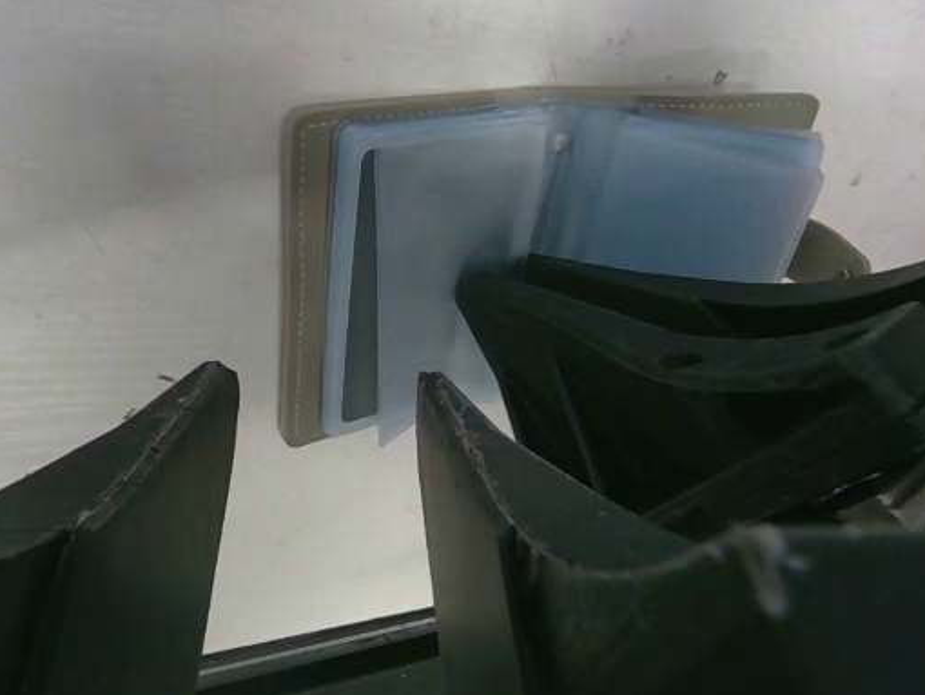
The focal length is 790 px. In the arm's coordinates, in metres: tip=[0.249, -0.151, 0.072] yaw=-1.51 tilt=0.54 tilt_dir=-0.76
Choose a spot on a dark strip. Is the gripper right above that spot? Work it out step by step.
Dark strip: pixel (356, 302)
Going straight down, the gripper lands at: (229, 241)
Offset right in the picture ~ 0.034 m
Offset up in the picture ~ -0.024 m
Picture right, in the arm's axes = (cos(yaw), sin(yaw)) = (cos(-1.51), sin(-1.51)) = (0.061, -0.998)
Picture up, in the arm's axes = (-sin(yaw), cos(yaw)) = (0.998, 0.061)
Move = offset right * picture right + offset up * picture up = 0.034 * (0.061, -0.998) + (-0.024) * (0.998, 0.061) = (-0.022, -0.035) m
New position = tip + move = (0.249, -0.151) + (-0.022, -0.035) = (0.227, -0.186) m
Distance to move = sqrt((-0.022)**2 + (-0.035)**2) = 0.041 m
Lined up (within 0.02 m)? 0.041 >= 0.02, so no
